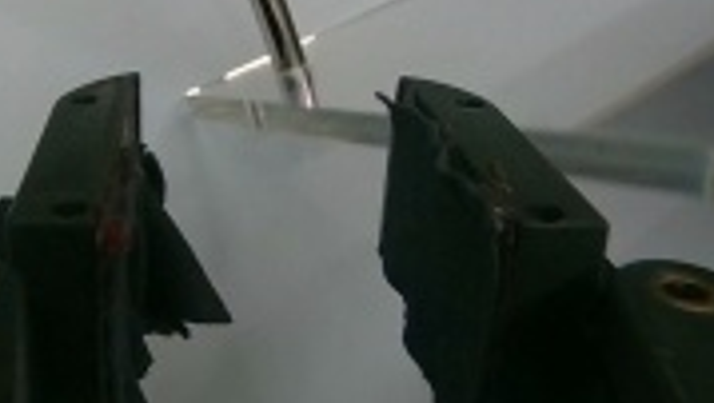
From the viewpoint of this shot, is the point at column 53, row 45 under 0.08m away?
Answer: No
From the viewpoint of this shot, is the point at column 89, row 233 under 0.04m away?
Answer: No
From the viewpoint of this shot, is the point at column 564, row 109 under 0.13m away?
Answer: No
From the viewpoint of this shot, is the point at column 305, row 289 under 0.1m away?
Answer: No
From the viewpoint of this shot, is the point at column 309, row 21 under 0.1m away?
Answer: No
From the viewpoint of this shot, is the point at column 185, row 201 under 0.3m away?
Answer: Yes
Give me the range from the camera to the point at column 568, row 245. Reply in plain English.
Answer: About 0.080m from the camera.
